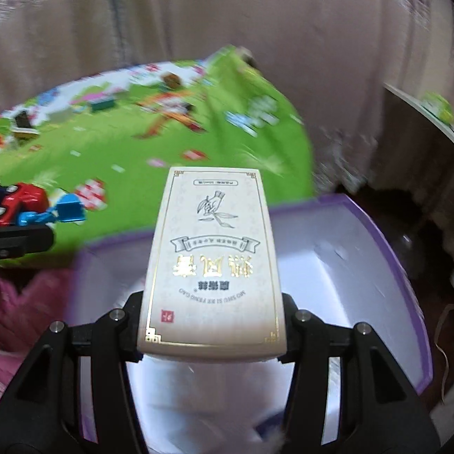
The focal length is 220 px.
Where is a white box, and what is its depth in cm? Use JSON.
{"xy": [212, 303], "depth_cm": 7.1}
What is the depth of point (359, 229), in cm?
21.2
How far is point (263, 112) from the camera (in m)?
0.305
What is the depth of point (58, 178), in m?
0.271
